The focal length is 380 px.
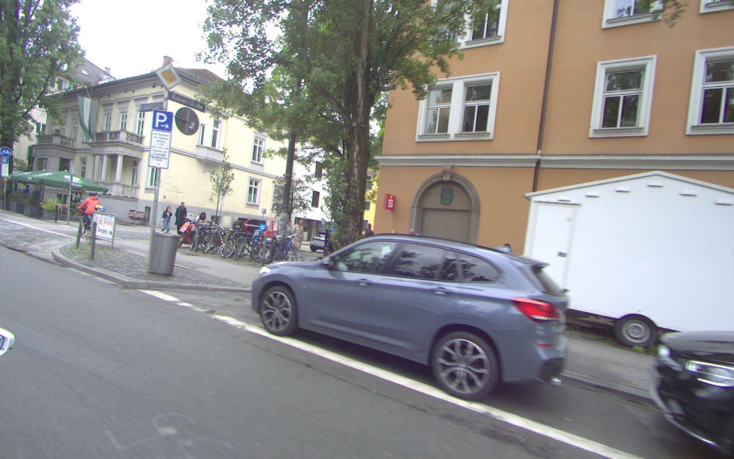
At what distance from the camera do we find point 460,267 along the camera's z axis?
418 centimetres

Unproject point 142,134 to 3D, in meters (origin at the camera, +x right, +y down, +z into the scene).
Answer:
(-17.57, -7.91, 29.35)

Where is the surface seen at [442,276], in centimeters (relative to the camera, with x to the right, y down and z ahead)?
(85, 40, 436)

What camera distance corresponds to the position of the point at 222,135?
30524 mm

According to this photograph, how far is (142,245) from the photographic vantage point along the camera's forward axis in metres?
14.0

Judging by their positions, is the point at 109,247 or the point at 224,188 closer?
the point at 109,247

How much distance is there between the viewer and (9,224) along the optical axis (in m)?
15.5

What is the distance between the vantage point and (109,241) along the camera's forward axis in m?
11.5

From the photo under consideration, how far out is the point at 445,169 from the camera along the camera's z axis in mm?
15699

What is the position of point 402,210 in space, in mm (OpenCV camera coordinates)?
(1526, -1287, 17045)

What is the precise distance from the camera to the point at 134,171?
3041cm

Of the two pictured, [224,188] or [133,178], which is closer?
[224,188]

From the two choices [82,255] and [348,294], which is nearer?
[348,294]

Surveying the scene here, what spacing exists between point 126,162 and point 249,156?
9619 mm

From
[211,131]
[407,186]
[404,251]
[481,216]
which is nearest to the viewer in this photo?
[404,251]

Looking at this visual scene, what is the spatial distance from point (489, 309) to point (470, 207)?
12204 mm

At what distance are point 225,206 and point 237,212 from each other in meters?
1.36

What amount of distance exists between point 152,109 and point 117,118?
29190 millimetres

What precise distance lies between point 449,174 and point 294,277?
11835 millimetres

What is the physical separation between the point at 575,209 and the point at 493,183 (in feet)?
25.3

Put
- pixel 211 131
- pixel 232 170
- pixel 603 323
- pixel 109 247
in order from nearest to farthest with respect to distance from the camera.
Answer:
pixel 603 323, pixel 109 247, pixel 211 131, pixel 232 170

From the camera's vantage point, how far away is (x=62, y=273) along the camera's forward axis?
7.53m

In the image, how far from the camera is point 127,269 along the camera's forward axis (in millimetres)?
8408
